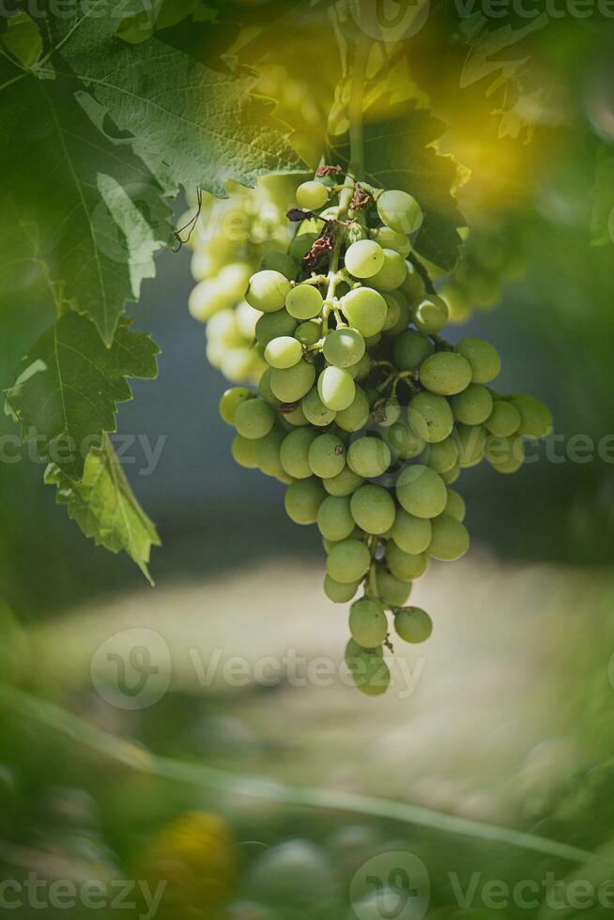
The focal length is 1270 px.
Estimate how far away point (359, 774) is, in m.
0.622
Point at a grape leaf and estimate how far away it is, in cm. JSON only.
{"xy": [413, 174], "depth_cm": 44.9}
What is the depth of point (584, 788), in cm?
54.2
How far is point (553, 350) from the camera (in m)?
0.660
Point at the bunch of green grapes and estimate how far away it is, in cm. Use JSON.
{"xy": [370, 408], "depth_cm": 42.3}
